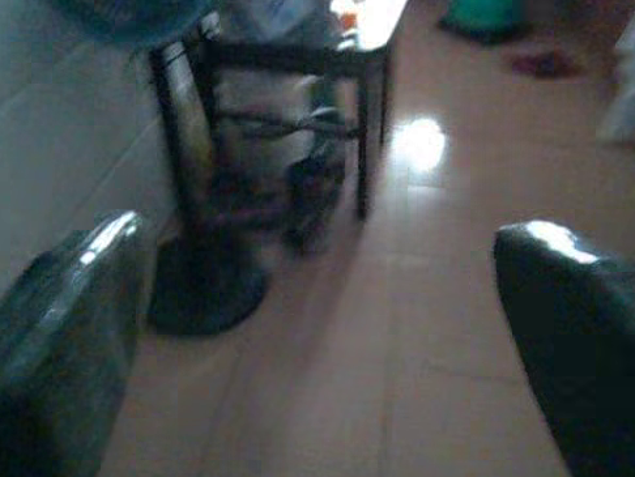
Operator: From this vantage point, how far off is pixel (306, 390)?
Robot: 92.6 cm.
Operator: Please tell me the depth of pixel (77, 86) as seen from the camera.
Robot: 83.9 cm.
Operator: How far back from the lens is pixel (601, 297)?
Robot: 7.1 cm.
